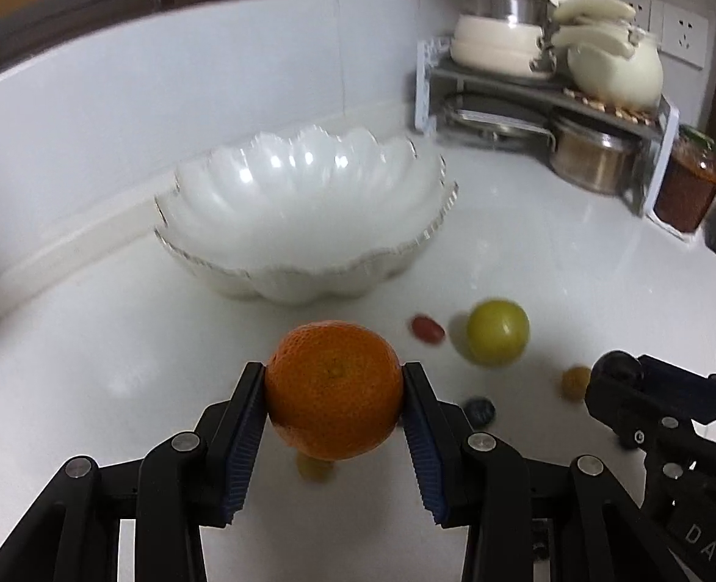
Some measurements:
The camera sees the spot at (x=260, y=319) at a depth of 0.30 metres.
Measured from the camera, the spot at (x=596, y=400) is 0.13 metres away.
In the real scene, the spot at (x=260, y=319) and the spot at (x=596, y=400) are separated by 0.25 metres, point to point.
